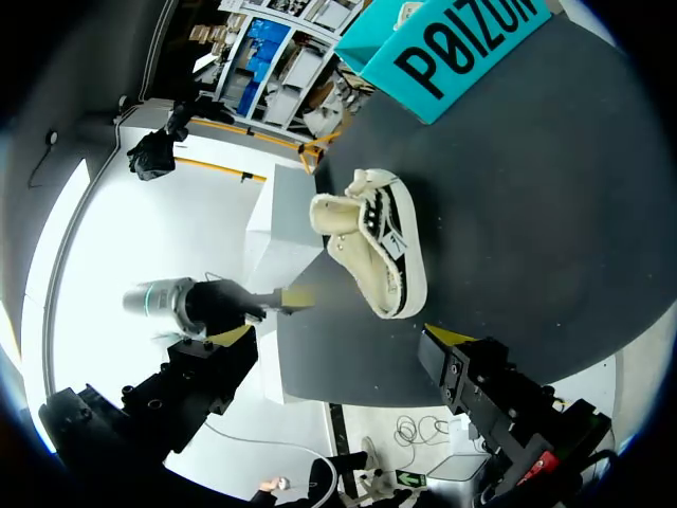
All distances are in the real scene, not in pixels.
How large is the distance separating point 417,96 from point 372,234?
0.23m

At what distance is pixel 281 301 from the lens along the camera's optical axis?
26.8 centimetres

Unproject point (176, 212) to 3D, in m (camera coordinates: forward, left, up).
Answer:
(1.512, 1.397, 0.337)

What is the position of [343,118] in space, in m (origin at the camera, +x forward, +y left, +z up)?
(2.063, -0.034, 1.412)

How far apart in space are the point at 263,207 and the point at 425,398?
2.481ft

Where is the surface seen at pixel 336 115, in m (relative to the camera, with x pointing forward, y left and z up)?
(2.177, 0.035, 1.521)

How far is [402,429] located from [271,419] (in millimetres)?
935

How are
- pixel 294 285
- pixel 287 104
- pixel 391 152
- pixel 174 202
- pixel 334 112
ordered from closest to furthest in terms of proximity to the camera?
pixel 391 152 < pixel 294 285 < pixel 174 202 < pixel 287 104 < pixel 334 112

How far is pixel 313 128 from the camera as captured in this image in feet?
7.72

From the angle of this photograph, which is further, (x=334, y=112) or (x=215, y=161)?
(x=334, y=112)

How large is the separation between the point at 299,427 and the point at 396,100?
1.95m

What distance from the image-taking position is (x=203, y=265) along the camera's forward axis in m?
1.50

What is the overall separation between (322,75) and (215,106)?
123.9 centimetres

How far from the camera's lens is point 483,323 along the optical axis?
0.691ft

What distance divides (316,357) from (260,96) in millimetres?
2483

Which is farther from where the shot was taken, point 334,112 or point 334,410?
point 334,112

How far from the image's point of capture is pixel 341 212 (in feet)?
1.06

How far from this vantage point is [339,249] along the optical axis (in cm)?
34.0

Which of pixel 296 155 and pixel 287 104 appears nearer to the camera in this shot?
pixel 287 104

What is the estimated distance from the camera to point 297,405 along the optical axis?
141.4 cm

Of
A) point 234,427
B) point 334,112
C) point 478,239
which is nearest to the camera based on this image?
point 478,239

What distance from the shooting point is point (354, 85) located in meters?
1.36

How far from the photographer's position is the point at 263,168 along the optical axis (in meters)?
2.20
